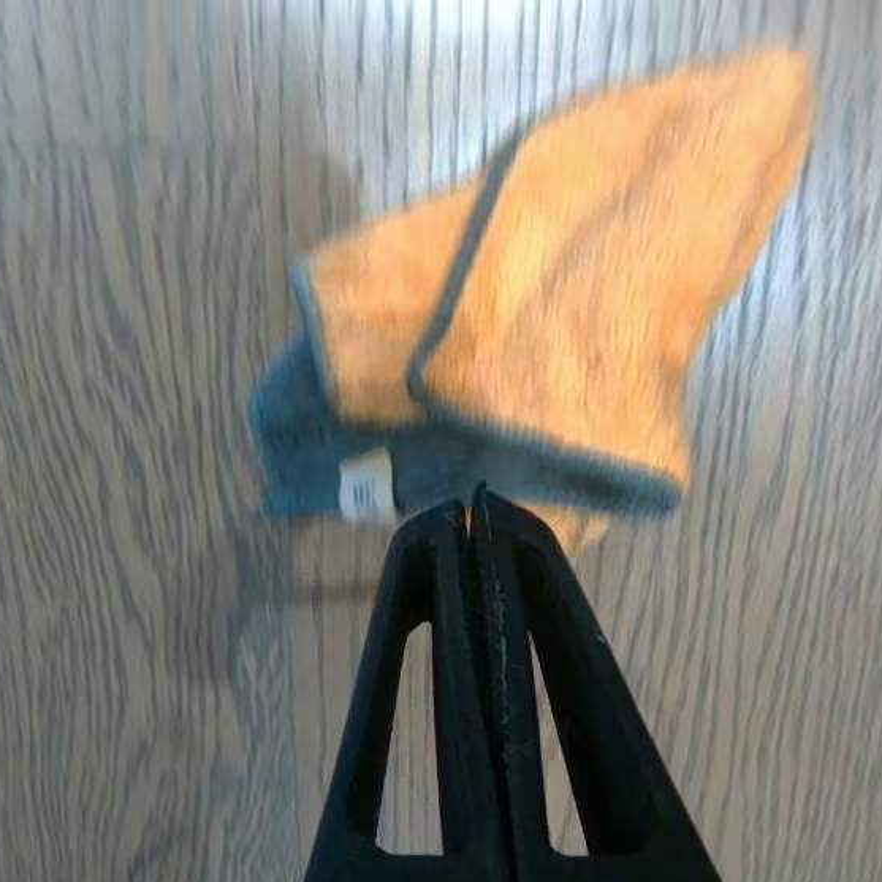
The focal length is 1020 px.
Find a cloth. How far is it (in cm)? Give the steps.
Position in the image: (543, 315)
Endpoints: (367, 223), (703, 341)
Span in pixels = sqrt((703 - 367)**2 + (341 - 223)**2) = 356 px
True span ~ 10.3 cm
Distance from the camera = focal length * true span / span in pixels = 1020 * 10.3 / 356 = 29.5 cm
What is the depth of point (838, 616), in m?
0.35
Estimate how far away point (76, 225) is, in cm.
31.3
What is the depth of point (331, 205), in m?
0.31
